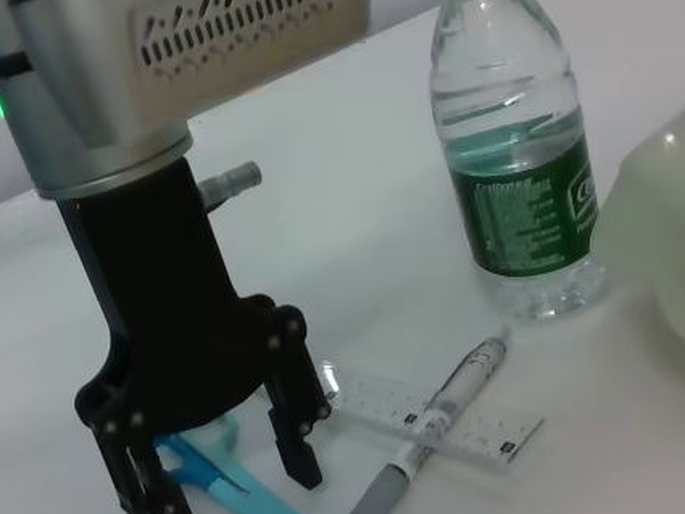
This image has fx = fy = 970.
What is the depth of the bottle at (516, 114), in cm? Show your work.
True size: about 5.9 cm
Opposite edges: (435, 129), (579, 103)
Size in the image = sqrt((579 - 435)^2 + (129 - 103)^2) = 146 px
Distance from the camera = focal length * true size / size in the image = 970 * 5.9 / 146 = 39.2 cm
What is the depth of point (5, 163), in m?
0.816
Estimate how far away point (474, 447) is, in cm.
38.1
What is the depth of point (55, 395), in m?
0.535
